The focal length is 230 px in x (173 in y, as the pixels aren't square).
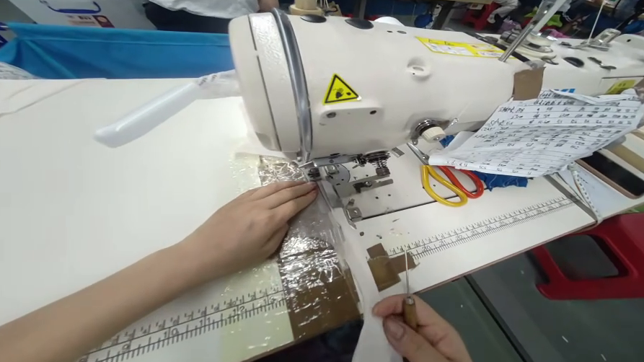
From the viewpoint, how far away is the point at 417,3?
4.464 ft

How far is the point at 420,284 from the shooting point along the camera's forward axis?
0.842 ft

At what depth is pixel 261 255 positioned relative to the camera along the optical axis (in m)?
0.25

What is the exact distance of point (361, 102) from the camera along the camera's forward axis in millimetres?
119

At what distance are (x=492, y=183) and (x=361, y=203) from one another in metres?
0.22

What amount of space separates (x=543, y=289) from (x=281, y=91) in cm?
141.9

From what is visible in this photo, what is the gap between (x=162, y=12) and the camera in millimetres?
808

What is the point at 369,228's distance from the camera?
0.968 feet

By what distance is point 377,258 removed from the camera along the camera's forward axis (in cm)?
27.5

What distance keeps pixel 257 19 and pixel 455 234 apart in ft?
1.12

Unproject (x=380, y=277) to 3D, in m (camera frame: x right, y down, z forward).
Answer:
(0.066, 0.136, 0.264)

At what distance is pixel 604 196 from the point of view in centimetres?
31.0

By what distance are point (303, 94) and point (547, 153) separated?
29.3cm

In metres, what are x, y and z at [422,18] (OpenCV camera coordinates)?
(0.693, -1.528, 1.279)

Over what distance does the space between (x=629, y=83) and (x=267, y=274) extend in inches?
17.15

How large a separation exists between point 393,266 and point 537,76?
10.93 inches

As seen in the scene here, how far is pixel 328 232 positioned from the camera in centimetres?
28.5

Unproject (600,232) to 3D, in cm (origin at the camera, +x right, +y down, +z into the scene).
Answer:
(96.2, 24.6, 66.5)
